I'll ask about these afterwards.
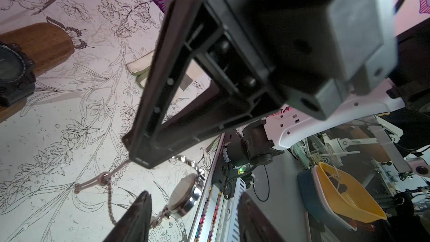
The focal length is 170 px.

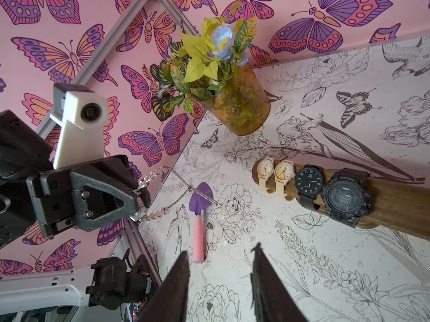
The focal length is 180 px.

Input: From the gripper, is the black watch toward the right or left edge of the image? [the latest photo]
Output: right
